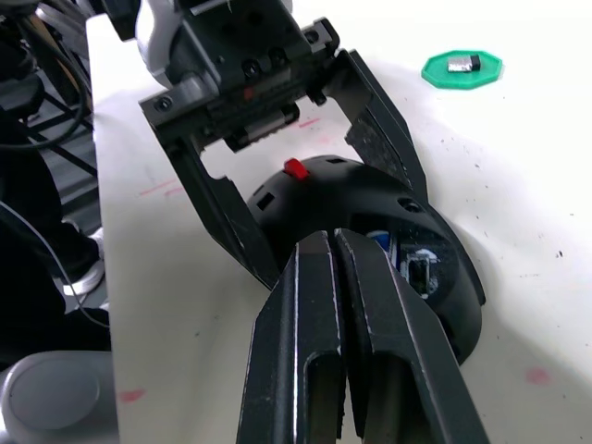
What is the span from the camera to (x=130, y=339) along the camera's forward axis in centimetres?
14.9

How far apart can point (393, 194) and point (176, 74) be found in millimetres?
100

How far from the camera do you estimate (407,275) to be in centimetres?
11.7

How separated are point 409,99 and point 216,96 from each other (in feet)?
0.44

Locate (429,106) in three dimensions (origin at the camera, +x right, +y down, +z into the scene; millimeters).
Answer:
(77, -64, 208)

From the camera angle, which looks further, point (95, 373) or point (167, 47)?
point (95, 373)

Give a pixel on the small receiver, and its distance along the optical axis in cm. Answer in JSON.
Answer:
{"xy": [462, 63], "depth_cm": 21.9}

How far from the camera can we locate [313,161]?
0.522ft

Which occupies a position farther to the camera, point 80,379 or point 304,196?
point 80,379

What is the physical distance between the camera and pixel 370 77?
0.15m

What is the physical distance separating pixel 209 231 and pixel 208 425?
0.215 ft

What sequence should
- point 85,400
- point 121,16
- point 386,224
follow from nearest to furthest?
point 386,224 < point 121,16 < point 85,400

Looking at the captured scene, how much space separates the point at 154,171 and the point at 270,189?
10.9 cm

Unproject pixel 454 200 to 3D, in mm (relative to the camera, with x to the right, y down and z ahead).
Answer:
(68, -8, 155)

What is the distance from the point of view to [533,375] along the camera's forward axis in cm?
10.6

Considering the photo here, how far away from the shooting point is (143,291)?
0.536ft

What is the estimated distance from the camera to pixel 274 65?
0.13 meters

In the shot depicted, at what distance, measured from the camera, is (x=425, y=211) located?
0.425 feet
